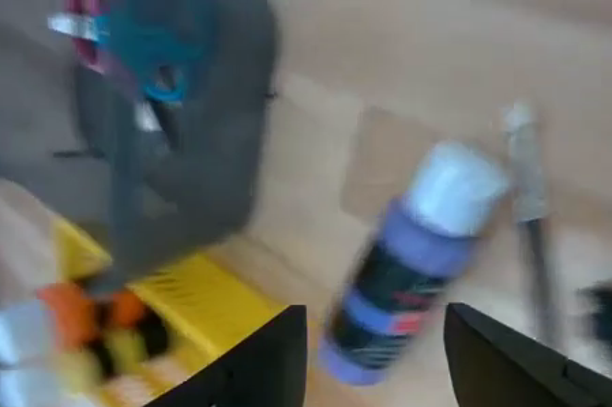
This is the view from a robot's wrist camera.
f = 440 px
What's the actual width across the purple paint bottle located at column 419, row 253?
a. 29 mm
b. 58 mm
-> a. 29 mm
